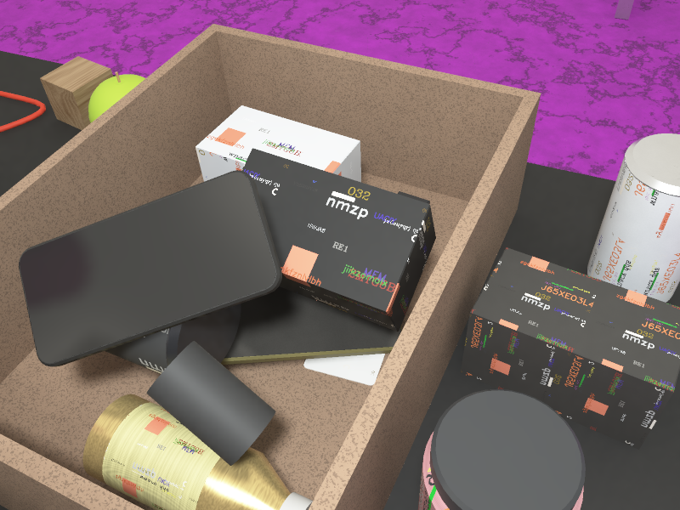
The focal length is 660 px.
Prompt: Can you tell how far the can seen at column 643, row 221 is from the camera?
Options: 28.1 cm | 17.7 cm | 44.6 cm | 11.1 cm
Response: 44.6 cm

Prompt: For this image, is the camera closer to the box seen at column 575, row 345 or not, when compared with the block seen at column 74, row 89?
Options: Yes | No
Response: Yes

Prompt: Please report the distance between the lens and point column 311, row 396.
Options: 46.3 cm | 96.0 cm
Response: 46.3 cm

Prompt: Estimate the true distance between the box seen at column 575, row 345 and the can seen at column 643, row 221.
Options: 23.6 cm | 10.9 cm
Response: 10.9 cm

